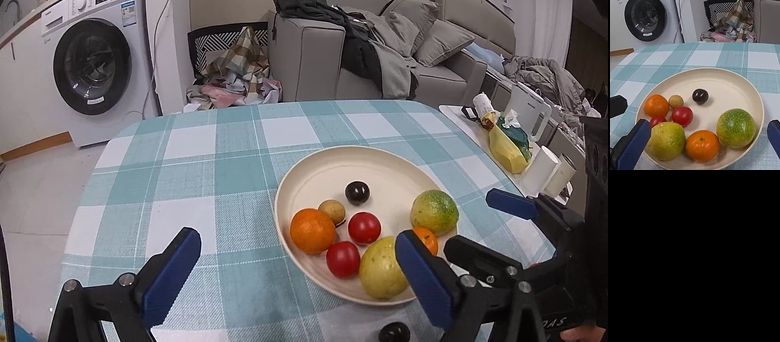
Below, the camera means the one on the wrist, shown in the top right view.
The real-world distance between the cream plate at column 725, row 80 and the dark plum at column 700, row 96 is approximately six centimetres.
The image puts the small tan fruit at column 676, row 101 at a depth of twenty-two centimetres.
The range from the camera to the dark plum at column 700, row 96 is twenty-two centimetres.
